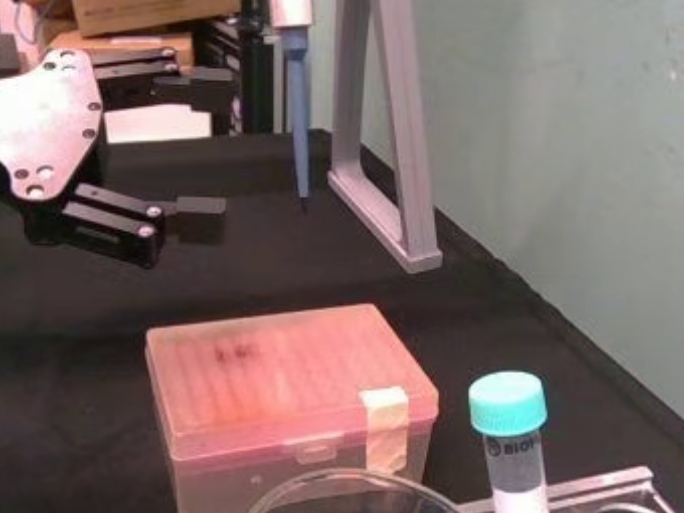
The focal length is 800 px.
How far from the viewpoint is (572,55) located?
0.889 m

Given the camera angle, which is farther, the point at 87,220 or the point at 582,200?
the point at 582,200

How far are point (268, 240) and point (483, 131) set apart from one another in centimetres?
58.3

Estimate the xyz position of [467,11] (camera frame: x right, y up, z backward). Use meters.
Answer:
(0.166, 0.323, -1.076)

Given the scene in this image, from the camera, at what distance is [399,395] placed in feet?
1.113

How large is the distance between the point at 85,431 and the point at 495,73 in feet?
2.610

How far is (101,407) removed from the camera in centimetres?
39.6

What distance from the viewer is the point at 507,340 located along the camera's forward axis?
18.93 inches

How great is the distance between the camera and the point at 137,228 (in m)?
0.290

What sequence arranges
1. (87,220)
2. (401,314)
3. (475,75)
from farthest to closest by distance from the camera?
(475,75) → (401,314) → (87,220)

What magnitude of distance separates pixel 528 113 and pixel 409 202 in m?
0.496

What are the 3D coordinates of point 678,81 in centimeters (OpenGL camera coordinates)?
(31.4, 16.2, -75.1)

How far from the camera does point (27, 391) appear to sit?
0.404 metres

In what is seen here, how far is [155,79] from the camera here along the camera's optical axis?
0.340 m

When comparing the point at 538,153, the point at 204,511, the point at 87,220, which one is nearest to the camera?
the point at 87,220

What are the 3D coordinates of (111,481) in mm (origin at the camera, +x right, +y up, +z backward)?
(-104, -102, -350)

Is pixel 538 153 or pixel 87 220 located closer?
pixel 87 220

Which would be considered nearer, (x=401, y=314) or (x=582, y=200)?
(x=401, y=314)

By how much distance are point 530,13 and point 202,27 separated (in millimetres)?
1001

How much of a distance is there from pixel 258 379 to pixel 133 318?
0.515 feet

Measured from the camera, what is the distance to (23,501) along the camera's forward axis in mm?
335

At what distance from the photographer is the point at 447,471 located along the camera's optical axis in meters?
0.373

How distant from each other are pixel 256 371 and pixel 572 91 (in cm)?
66.3
